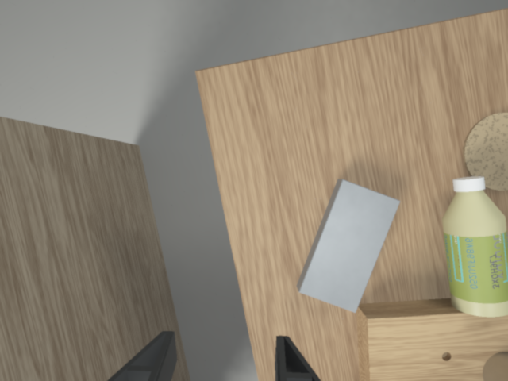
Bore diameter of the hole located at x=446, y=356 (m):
0.011
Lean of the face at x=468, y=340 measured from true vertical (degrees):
90
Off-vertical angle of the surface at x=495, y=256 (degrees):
88
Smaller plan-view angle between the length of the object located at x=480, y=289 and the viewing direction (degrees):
5
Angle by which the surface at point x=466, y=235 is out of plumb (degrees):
44
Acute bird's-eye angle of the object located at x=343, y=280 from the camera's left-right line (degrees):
70
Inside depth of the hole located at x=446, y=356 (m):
0.008
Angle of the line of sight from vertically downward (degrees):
4
